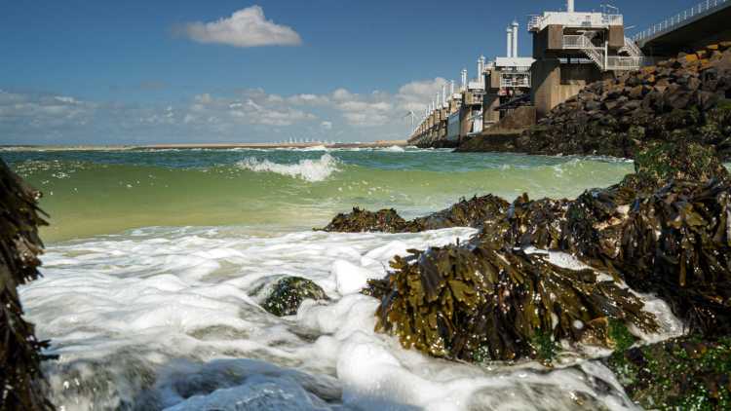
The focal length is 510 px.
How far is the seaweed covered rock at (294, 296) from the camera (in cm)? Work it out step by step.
Opposite edges: (262, 307), (317, 284)
True size: about 35.1 cm
Size in the image = sqrt((317 - 262)^2 + (307 - 284)^2) = 60 px
Depth = focal length * true size / size in the image = 510 * 35.1 / 60 = 298.4 cm
